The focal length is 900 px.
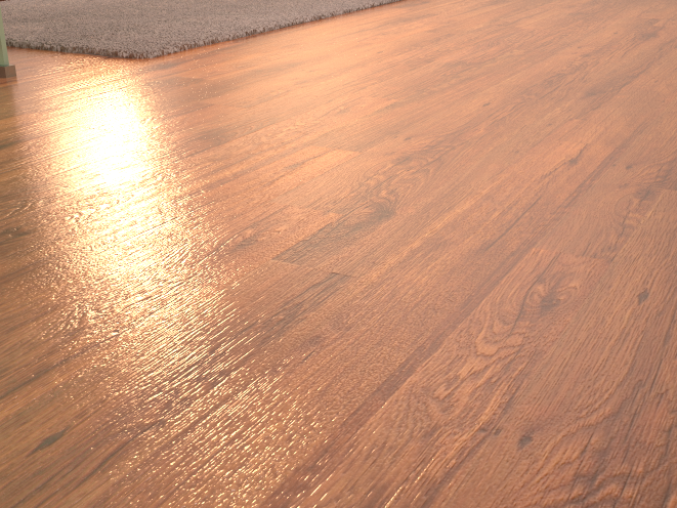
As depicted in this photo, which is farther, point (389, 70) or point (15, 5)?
point (15, 5)

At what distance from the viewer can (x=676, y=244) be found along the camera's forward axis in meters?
1.17

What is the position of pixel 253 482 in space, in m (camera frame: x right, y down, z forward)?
(-0.07, 0.18, 0.69)

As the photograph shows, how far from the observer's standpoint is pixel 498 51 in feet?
8.54

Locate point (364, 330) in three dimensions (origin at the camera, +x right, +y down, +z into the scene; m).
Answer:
(0.03, 0.08, 0.94)

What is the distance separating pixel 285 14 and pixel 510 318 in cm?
247

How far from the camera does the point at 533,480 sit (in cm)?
69

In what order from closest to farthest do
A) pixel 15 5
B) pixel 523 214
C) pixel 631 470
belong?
pixel 631 470 → pixel 523 214 → pixel 15 5

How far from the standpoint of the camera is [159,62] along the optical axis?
7.97 feet

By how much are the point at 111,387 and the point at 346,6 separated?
2.84 m

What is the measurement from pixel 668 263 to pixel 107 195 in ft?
2.62

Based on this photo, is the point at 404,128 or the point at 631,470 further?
the point at 404,128

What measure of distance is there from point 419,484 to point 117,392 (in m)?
0.30

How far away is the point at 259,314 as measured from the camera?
38.2 inches

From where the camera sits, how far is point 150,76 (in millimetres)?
2254

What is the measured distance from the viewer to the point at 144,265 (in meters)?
1.10

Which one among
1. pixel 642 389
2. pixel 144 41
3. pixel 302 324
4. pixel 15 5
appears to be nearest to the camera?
pixel 642 389

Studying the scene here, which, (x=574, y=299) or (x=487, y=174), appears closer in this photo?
(x=574, y=299)

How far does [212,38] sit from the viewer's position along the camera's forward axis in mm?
2736

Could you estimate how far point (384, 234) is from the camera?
1206mm

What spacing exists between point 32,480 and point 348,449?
0.25 metres

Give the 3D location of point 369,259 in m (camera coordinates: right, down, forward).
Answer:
(0.04, 0.01, 1.12)

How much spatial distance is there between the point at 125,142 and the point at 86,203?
13.7 inches
